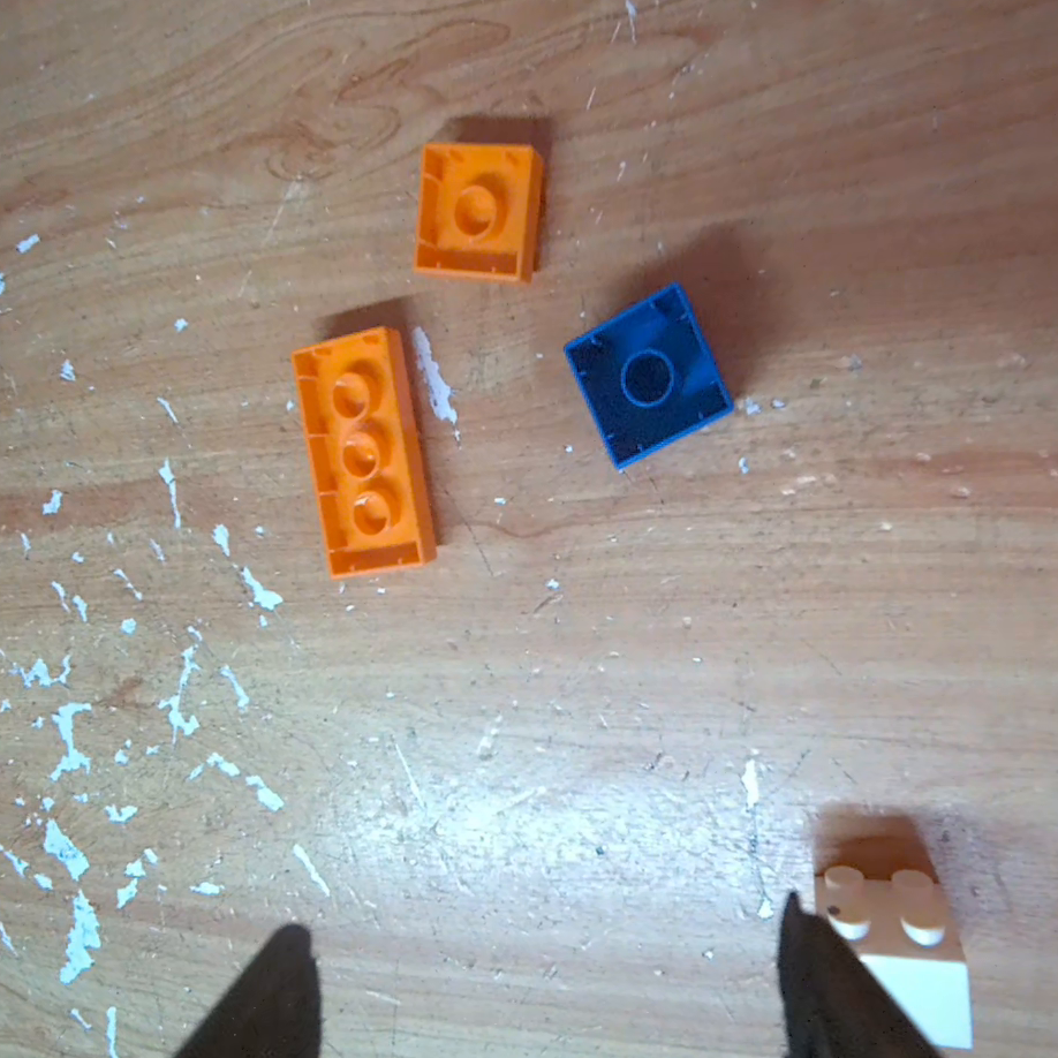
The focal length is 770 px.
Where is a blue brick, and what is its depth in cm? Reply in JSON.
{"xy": [645, 368], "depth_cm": 19.3}
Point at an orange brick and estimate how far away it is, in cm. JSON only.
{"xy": [354, 377], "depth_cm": 22.3}
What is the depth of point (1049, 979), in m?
0.20
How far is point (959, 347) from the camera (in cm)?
18.8
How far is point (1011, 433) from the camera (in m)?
0.19
